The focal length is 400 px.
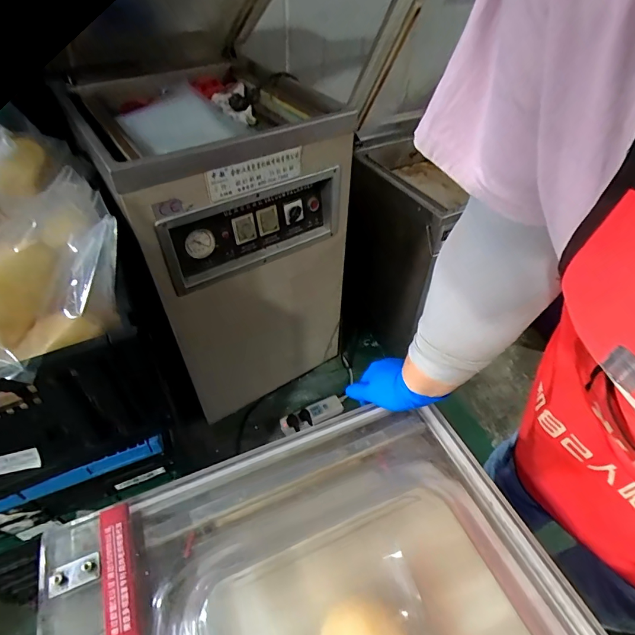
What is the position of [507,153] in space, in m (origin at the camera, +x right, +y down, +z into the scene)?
(0.117, -0.101, 0.244)

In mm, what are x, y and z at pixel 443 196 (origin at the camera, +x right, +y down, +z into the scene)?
(372, -354, 1168)

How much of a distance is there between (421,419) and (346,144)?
595 millimetres

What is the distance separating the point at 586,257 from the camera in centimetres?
20.8

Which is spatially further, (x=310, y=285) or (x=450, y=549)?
(x=310, y=285)

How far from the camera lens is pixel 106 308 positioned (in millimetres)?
570

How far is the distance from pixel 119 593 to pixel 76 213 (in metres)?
0.480

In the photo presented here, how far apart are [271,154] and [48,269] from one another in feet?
1.404

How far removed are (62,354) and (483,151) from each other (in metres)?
0.471

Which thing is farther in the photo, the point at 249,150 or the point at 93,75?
the point at 93,75

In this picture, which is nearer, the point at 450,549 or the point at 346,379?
the point at 450,549

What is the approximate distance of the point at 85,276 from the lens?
502 millimetres

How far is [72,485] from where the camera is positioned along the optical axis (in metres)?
0.622

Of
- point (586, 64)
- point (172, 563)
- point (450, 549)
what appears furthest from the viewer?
point (450, 549)

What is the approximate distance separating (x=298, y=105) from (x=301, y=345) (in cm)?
66.1

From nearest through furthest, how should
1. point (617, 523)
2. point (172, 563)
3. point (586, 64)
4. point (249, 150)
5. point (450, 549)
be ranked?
1. point (586, 64)
2. point (172, 563)
3. point (450, 549)
4. point (617, 523)
5. point (249, 150)

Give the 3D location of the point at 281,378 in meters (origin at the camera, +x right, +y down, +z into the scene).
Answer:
(-0.113, 0.194, 1.258)

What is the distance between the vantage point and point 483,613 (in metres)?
0.432

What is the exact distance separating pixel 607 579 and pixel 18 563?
3.290ft

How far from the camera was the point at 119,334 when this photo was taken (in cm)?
48.3

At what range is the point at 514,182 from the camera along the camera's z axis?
0.250m

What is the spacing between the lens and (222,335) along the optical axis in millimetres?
1005

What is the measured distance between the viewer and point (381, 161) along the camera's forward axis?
1.232m
